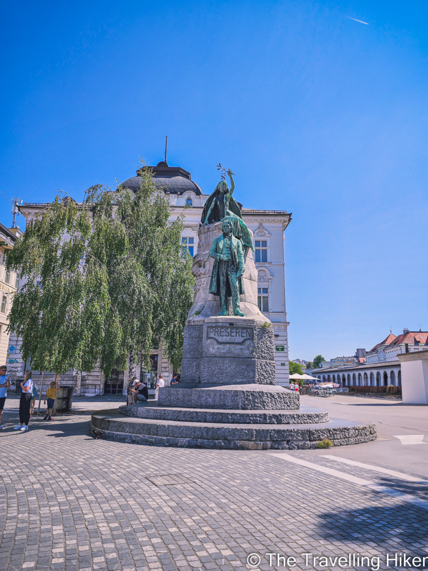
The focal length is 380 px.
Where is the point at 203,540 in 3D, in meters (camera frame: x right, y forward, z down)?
(-0.08, 2.94, 1.96)

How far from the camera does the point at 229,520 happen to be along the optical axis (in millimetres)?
3305

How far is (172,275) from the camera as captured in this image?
59.7ft

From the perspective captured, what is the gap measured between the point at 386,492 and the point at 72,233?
35.6ft

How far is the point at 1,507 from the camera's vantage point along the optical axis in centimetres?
362

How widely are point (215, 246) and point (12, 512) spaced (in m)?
7.19

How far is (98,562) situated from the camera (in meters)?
2.62

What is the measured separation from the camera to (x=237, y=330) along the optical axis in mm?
8852

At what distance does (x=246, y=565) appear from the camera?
8.52ft

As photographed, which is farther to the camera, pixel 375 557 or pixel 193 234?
pixel 193 234

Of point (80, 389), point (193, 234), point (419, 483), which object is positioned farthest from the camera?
point (193, 234)

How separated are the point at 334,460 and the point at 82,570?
409 centimetres

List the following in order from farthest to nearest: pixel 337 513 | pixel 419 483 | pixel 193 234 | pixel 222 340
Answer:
pixel 193 234 → pixel 222 340 → pixel 419 483 → pixel 337 513

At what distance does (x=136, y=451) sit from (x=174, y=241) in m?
14.0

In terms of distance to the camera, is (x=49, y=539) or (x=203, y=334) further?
(x=203, y=334)

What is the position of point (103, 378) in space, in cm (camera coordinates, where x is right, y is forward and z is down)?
(-838, 2908, 710)

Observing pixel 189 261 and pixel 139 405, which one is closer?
pixel 139 405

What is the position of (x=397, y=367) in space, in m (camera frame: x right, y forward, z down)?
(22.79, 47.56, 10.16)

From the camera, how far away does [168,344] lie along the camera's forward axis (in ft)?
56.4

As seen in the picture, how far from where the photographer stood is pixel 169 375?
29.5m

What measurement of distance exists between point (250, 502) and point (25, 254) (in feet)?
33.2

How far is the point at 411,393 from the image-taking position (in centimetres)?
2653

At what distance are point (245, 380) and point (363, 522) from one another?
531cm
